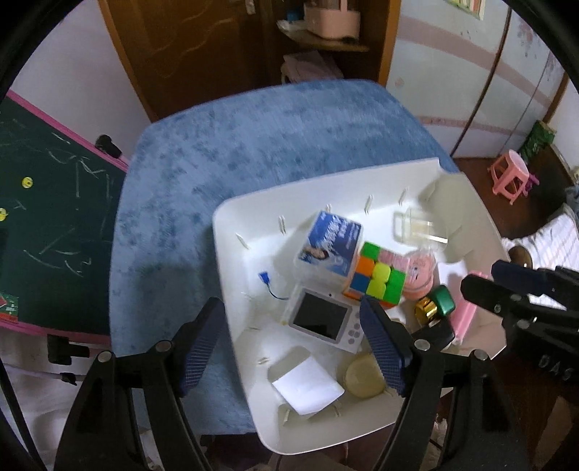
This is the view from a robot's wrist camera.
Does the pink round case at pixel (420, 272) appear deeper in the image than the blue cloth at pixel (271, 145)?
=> no
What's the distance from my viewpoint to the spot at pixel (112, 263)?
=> ~27.6 centimetres
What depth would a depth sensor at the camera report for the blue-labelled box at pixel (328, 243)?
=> ~22.1 centimetres
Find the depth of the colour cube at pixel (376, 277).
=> ~19.7 centimetres
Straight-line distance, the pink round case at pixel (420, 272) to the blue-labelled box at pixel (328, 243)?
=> ~11.4 centimetres
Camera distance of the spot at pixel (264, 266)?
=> ~26.2 centimetres
